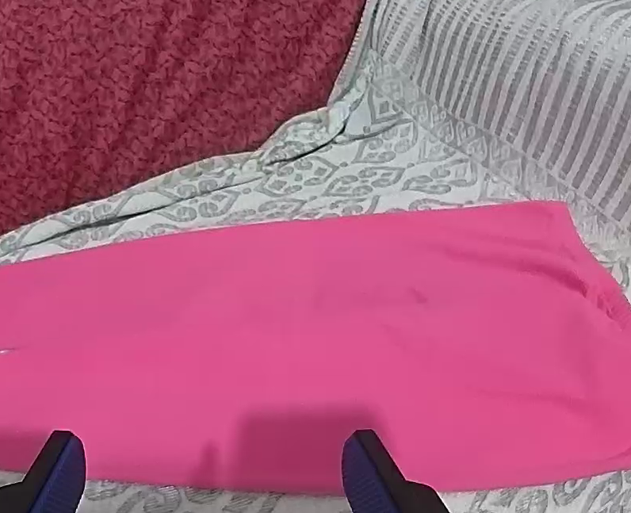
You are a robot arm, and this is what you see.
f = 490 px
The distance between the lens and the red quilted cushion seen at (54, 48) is 51.6 cm.
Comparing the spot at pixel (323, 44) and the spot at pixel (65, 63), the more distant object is the spot at pixel (323, 44).
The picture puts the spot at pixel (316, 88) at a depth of 69.0 cm.
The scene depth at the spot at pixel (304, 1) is 63.1 cm.
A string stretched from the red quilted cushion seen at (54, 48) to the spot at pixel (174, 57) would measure 15.8 cm.
